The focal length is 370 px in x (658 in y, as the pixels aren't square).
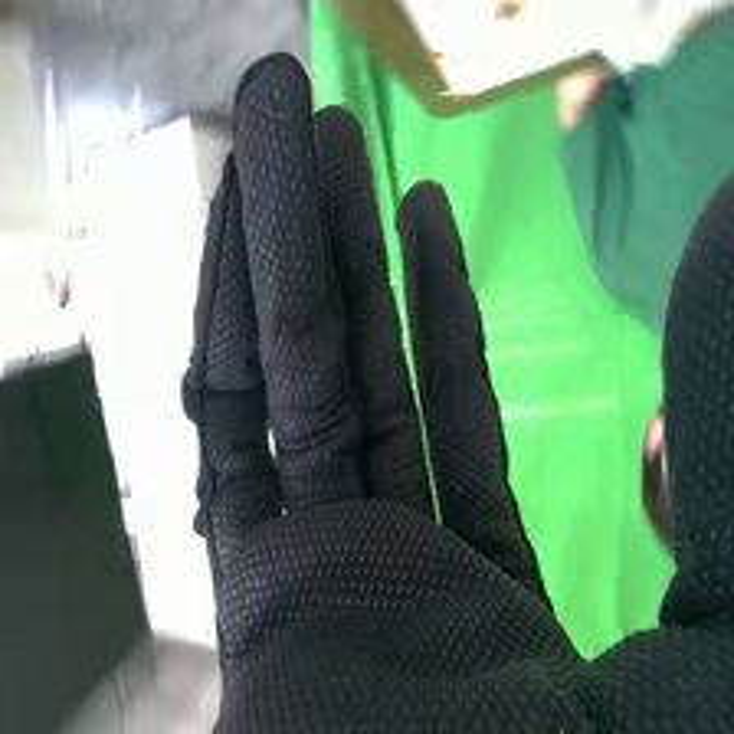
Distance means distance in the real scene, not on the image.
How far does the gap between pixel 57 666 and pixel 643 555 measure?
1428 millimetres

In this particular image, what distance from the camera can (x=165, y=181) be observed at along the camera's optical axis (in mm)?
1867

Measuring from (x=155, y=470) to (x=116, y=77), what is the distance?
1173 millimetres

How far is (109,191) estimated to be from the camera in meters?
1.941

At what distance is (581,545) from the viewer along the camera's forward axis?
117.2 centimetres

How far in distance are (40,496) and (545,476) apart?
123.0 centimetres

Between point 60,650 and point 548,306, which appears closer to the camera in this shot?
point 60,650

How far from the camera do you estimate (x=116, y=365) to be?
2070mm

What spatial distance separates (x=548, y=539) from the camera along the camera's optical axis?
119.5cm

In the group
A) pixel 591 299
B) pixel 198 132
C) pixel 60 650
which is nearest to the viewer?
pixel 60 650

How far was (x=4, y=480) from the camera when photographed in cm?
52.4

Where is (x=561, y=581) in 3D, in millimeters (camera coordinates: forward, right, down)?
(1200, 624, 400)

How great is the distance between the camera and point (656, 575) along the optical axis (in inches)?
43.96

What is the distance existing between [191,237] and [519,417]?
161.6 cm

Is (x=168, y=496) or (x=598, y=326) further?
(x=168, y=496)

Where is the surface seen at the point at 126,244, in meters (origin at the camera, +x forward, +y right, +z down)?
(1.958, -1.305, -0.359)

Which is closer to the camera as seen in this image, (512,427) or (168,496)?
(512,427)

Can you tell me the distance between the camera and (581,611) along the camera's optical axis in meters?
1.193

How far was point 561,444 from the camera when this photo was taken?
3.790 feet

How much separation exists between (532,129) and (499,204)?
0.148 metres

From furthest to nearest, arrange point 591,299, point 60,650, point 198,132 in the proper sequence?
point 198,132
point 591,299
point 60,650

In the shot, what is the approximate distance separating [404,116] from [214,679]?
2294mm

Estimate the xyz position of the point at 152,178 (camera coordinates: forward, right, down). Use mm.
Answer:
(1878, -1117, -533)
